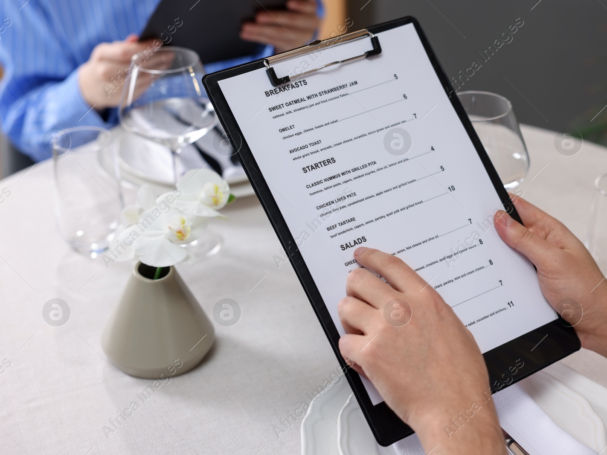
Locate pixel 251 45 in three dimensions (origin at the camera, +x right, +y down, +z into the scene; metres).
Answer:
(-0.12, -0.42, 1.23)

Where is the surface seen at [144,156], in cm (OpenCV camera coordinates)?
(-29, -13, 99)

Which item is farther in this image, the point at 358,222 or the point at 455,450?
the point at 358,222

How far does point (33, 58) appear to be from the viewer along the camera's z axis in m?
1.37

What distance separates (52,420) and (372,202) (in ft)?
1.37

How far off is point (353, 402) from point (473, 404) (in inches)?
5.1

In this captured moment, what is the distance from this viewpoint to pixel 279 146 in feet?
1.79

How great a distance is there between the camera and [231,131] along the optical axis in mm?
536

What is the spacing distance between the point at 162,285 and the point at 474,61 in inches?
74.9

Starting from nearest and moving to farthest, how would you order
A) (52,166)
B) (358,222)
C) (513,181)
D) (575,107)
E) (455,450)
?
1. (455,450)
2. (358,222)
3. (513,181)
4. (52,166)
5. (575,107)

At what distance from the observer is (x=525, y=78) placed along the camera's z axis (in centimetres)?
206

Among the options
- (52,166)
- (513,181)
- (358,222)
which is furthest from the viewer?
(52,166)

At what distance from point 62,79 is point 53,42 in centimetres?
11

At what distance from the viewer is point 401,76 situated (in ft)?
2.01

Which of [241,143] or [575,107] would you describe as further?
[575,107]

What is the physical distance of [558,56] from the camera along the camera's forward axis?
1963 millimetres

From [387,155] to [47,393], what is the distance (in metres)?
0.47

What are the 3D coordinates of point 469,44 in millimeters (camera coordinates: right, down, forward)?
(665, -733, 2124)

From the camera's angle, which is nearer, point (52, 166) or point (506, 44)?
point (52, 166)

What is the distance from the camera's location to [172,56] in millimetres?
875

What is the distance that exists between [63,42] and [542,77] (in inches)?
65.8

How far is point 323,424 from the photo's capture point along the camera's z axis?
0.54 m

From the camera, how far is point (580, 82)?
6.47 ft
